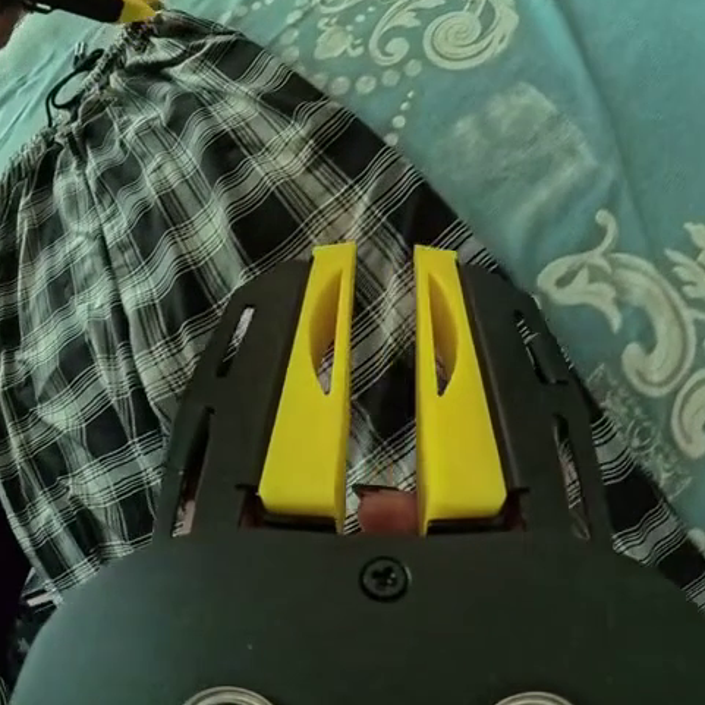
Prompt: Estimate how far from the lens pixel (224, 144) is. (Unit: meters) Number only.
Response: 0.202

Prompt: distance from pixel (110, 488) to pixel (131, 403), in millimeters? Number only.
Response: 58

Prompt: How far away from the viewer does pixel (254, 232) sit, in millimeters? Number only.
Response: 196

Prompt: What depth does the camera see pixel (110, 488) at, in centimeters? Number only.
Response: 21.7

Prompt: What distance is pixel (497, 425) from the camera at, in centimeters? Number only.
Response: 7.4

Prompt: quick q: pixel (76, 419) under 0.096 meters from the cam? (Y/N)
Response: N

